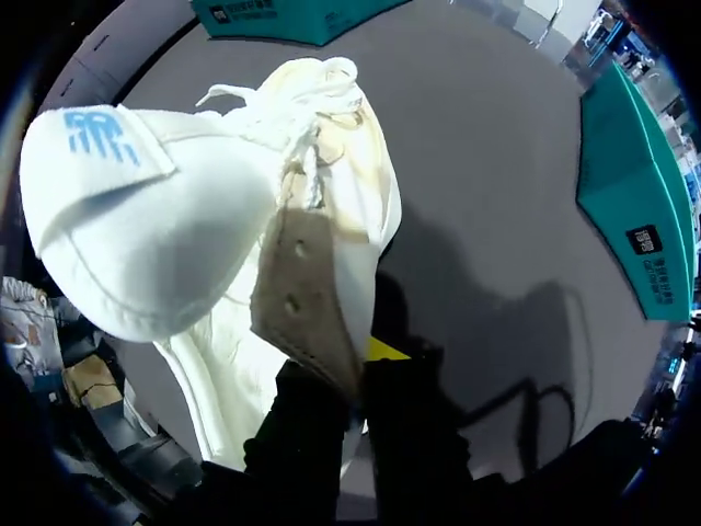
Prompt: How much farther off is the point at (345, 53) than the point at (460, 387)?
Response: The point at (345, 53) is 5.5 cm farther back.

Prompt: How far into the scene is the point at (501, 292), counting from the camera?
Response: 18.6 cm or so.

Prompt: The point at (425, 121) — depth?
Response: Estimated at 21.1 cm.

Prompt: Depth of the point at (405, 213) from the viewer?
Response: 20.1 cm from the camera.

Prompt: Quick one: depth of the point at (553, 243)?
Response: 18.5 cm.

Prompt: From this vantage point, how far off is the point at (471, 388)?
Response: I'd estimate 17.6 cm.

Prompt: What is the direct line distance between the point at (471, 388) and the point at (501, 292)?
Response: 9.8 cm

